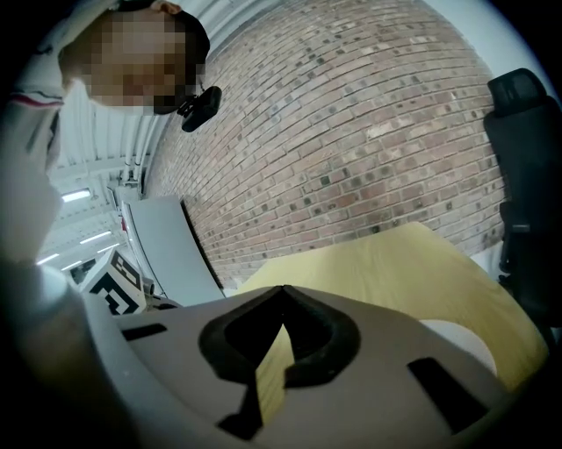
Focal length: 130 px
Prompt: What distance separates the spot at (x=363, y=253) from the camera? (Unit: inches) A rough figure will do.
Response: 13

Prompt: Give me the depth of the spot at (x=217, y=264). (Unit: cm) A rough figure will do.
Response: 124

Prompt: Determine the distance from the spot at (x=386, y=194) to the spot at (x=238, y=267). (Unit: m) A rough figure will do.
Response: 1.16

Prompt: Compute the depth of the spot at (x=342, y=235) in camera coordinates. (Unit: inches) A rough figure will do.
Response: 25

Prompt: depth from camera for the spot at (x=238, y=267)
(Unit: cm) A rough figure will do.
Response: 108

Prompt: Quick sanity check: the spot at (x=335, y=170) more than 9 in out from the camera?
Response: yep

